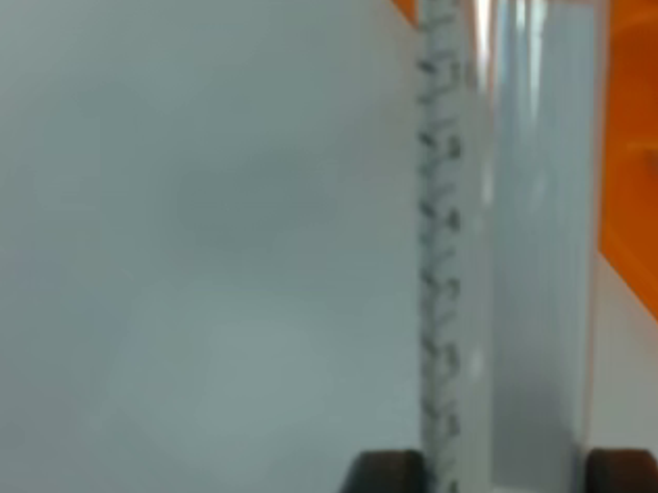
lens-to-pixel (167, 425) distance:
232 mm.
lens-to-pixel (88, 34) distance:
255 mm.
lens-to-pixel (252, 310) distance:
233 mm.
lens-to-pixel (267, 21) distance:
246 mm.
